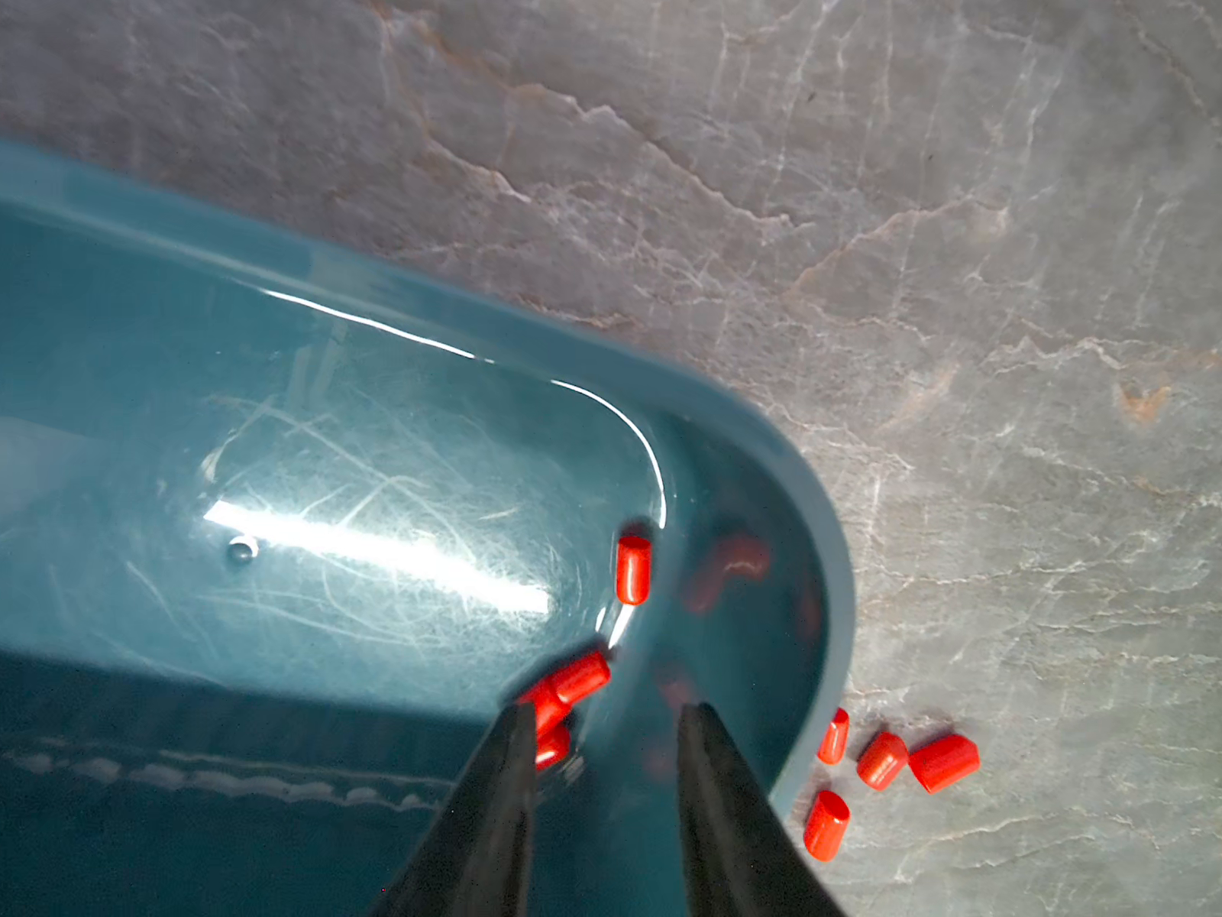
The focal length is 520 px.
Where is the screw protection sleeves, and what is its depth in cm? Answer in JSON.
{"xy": [632, 568], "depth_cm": 14.4}
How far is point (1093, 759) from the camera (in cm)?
21.4
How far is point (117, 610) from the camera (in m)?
0.132
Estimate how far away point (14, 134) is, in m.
0.101
